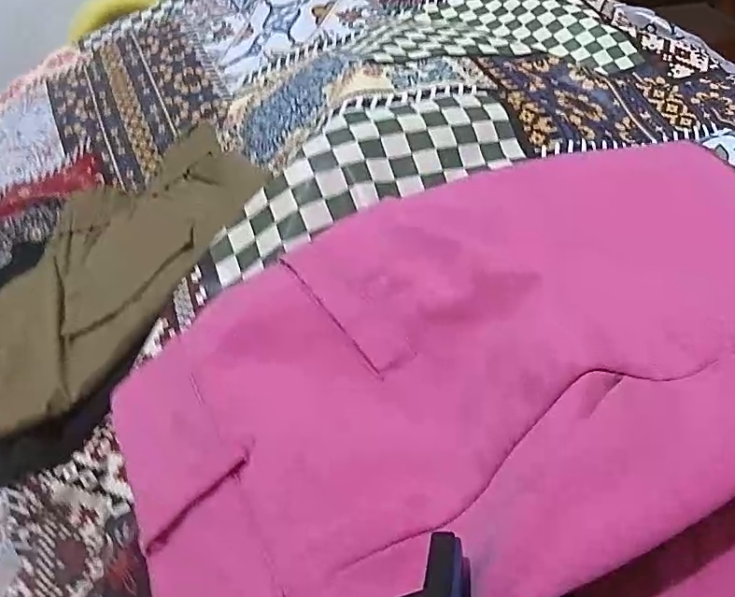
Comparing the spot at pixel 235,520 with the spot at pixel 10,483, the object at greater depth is the spot at pixel 10,483.
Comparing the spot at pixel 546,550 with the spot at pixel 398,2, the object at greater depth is the spot at pixel 398,2.
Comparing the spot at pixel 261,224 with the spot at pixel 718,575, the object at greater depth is the spot at pixel 261,224.
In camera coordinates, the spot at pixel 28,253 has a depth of 47.1 cm.
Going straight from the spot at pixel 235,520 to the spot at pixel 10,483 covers 26.6 cm.
